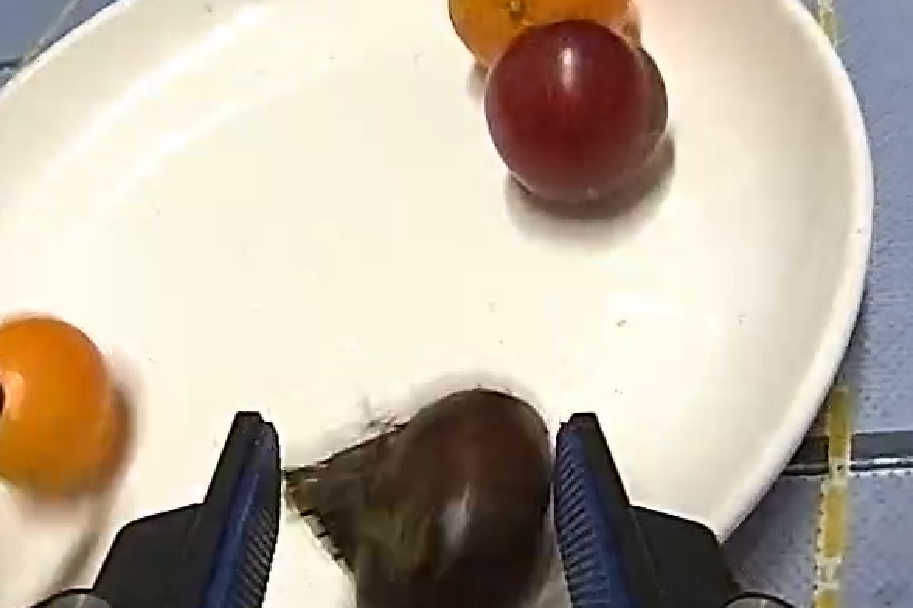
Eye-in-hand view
<question>If someone slid the red fruit at (578, 118) over to the bright orange at (61, 433), would it travel up or down in the frame?</question>
<answer>Down</answer>
<question>For a robot that picked up the red fruit at (578, 118), which way would it carry it to reach the bright orange at (61, 433), left or right in the frame?</question>
<answer>Left</answer>
<question>Is the width of the red fruit at (578, 118) smaller than 1.9 centimetres?</question>
<answer>No</answer>
